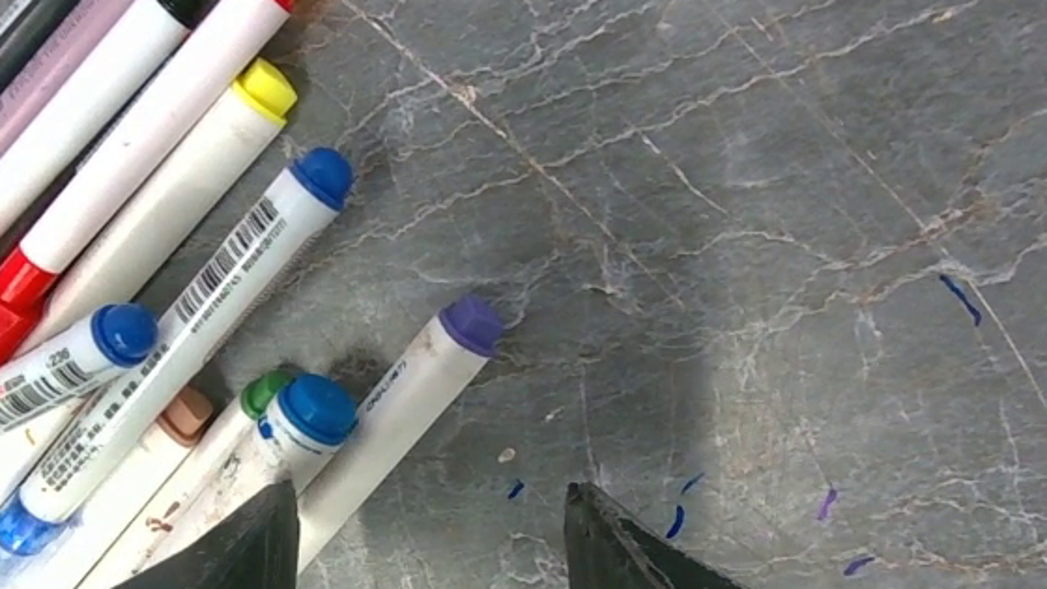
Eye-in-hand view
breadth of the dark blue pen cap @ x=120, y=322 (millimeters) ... 11
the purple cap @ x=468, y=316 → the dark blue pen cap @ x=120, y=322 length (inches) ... 2.5
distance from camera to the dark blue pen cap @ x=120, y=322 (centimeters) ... 14.2
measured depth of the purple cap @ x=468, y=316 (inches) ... 6.0
